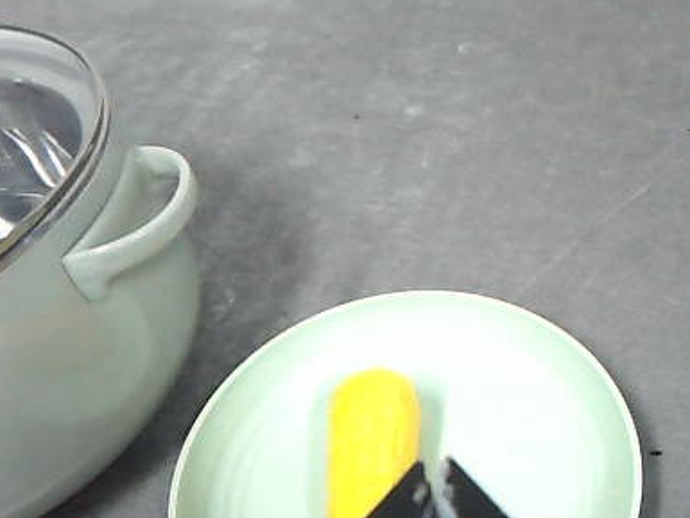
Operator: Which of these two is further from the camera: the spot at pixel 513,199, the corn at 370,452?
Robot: The more distant is the spot at pixel 513,199.
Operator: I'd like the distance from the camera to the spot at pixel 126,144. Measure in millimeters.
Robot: Approximately 369 mm.
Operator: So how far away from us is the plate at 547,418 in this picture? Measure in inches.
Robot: It's about 14.2 in away.
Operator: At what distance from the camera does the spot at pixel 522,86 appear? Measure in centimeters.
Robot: Roughly 57.4 cm.
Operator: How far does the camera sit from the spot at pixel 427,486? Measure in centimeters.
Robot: Maybe 11.6 cm.
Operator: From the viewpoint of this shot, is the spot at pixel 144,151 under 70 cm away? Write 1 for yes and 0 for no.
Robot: 1
